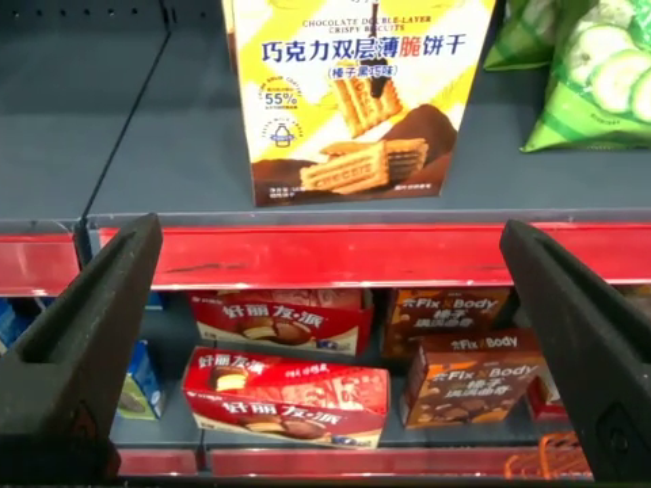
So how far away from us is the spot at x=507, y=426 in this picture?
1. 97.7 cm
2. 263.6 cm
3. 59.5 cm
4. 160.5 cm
3. 59.5 cm
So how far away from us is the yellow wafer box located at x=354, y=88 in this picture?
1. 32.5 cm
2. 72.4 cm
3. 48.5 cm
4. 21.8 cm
4. 21.8 cm
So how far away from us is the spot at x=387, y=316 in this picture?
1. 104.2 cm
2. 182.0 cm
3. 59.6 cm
3. 59.6 cm
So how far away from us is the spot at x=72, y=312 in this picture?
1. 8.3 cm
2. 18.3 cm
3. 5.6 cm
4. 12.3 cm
1. 8.3 cm
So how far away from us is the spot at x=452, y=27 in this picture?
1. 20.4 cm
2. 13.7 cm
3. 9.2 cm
1. 20.4 cm
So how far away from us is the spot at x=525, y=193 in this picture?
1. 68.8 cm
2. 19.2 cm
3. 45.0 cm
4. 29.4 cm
4. 29.4 cm
